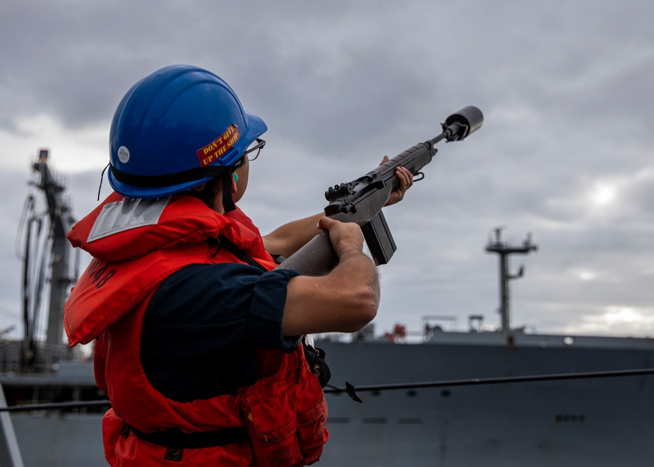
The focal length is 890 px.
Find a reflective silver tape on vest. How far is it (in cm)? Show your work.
Pixel: (127, 216)
Edge pixels: (88, 234), (169, 200)
Apparent size = √((169 - 88)² + (234 - 200)²) = 88 px
True size ≈ 16.1 cm
Distance = focal length · true size / apparent size = 890 · 16.1 / 88 = 162.8 cm
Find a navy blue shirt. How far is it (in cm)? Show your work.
Pixel: (212, 328)
Edge pixels: (148, 378), (292, 269)
Apparent size = √((292 - 148)² + (378 - 269)²) = 181 px
True size ≈ 31.5 cm
Distance = focal length · true size / apparent size = 890 · 31.5 / 181 = 154.9 cm
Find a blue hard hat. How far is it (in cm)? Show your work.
Pixel: (176, 133)
Edge pixels: (108, 171), (238, 100)
Apparent size = √((238 - 108)² + (171 - 100)²) = 148 px
True size ≈ 28.1 cm
Distance = focal length · true size / apparent size = 890 · 28.1 / 148 = 169.0 cm
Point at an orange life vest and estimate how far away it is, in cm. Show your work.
Pixel: (118, 342)
Edge pixels: (96, 208), (261, 466)
Apparent size = √((261 - 96)² + (466 - 208)²) = 306 px
True size ≈ 55.3 cm
Distance = focal length · true size / apparent size = 890 · 55.3 / 306 = 160.8 cm
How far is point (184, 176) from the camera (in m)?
1.669
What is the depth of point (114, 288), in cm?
153.0
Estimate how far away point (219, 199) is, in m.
1.746
